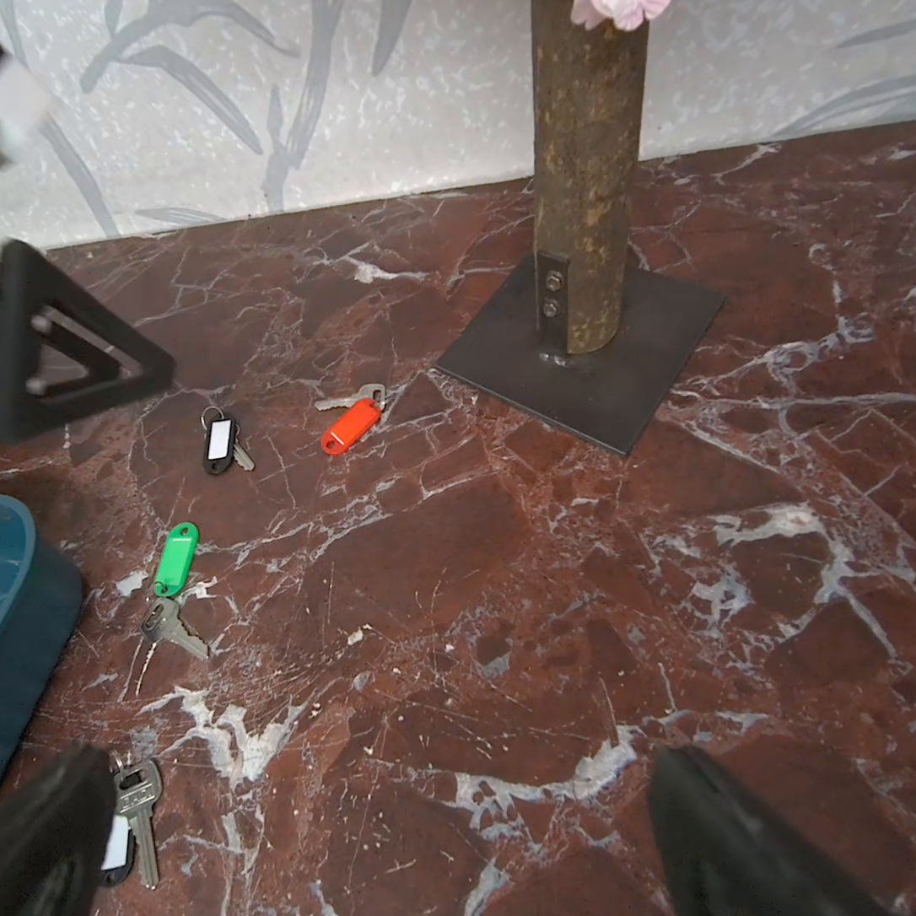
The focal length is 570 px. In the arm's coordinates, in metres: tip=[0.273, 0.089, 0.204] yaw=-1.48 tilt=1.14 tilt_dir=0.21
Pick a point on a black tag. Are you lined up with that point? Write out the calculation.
Black tag: at (221, 430)
Going straight down, the gripper lands at: (493, 859)
Error right in the image ≈ -0.170 m
Error up in the image ≈ 0.243 m
Image right, in the arm's axes = (cos(yaw), sin(yaw)) = (cos(-1.48), sin(-1.48)) = (0.091, -0.996)
Image up, in the arm's axes = (-sin(yaw), cos(yaw)) = (0.996, 0.091)
Move = error right × image right + error up × image up = -0.170 × (0.091, -0.996) + 0.243 × (0.996, 0.091) = (0.227, 0.191) m
Goal = tip + move = (0.273, 0.089) + (0.227, 0.191) = (0.500, 0.280) m
Distance to move = √(0.227² + 0.191²) = 0.297 m
Lined up (within 0.02 m)? 0.297 ≥ 0.02, so no
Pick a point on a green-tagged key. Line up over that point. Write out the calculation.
Green-tagged key: at (181, 542)
Going straight down, the gripper lands at: (493, 859)
Error right in the image ≈ -0.185 m
Error up in the image ≈ 0.161 m
Image right, in the arm's axes = (cos(yaw), sin(yaw)) = (cos(-1.48), sin(-1.48)) = (0.091, -0.996)
Image up, in the arm's axes = (-sin(yaw), cos(yaw)) = (0.996, 0.091)
Move = error right × image right + error up × image up = -0.185 × (0.091, -0.996) + 0.161 × (0.996, 0.091) = (0.144, 0.199) m
Goal = tip + move = (0.273, 0.089) + (0.144, 0.199) = (0.417, 0.288) m
Distance to move = √(0.144² + 0.199²) = 0.246 m
Lined up before moving (within 0.02 m)? 0.246 ≥ 0.02, so no
